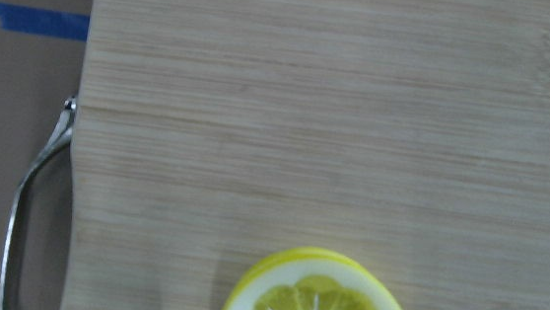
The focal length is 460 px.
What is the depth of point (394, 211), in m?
0.155
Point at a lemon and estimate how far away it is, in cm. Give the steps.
Position in the image: (305, 293)
Endpoints: (230, 295), (391, 295)
Span in the image = 391 - 230 = 161 px
True span ≈ 5.0 cm
Distance from the camera = focal length × true span / span in the image = 460 × 5.0 / 161 = 14.3 cm
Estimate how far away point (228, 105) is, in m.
0.158
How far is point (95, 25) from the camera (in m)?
0.162
